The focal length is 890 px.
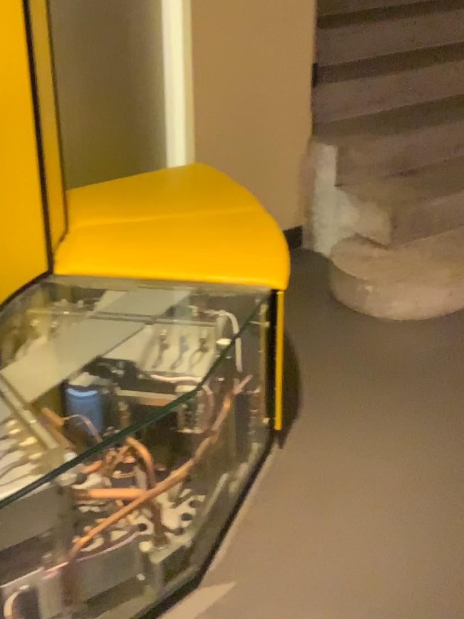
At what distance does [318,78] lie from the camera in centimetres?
374

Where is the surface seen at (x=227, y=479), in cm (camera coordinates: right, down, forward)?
(-1, 40, 218)

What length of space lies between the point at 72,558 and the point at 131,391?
1.19 ft

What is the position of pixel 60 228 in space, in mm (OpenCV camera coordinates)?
(-471, -221, 2421)

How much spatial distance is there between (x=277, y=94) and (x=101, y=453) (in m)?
1.81

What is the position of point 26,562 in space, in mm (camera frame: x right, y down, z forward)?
(-368, 451, 1626)

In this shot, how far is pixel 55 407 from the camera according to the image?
5.98ft

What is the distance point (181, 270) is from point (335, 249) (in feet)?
3.60

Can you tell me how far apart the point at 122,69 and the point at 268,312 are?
4.04ft

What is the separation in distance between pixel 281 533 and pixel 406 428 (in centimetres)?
55

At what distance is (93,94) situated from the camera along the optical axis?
3.01 meters

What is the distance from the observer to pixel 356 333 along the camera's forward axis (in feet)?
9.79

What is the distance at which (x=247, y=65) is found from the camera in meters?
3.17

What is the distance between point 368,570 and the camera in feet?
6.64

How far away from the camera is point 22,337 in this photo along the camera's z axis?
2114mm

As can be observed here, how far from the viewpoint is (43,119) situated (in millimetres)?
2065

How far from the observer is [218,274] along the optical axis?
2.23 m
